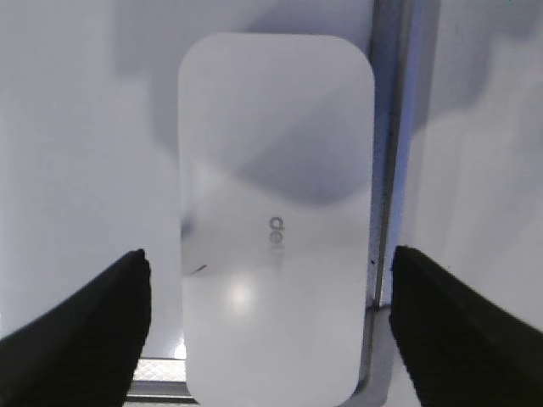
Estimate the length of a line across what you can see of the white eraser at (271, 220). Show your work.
Actual size ≈ 6.2 cm
Endpoints: (181, 220), (369, 220)
Size in pixels = 369 - 181 = 188 px
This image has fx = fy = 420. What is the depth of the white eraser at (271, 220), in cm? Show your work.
Distance from the camera = focal length × actual size / size in pixels = 420 × 6.2 / 188 = 13.9 cm
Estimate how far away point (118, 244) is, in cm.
17.4
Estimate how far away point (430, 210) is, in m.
0.184
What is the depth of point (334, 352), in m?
0.148
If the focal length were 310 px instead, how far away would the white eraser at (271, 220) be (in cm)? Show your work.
Distance from the camera = focal length × actual size / size in pixels = 310 × 6.2 / 188 = 10.2 cm
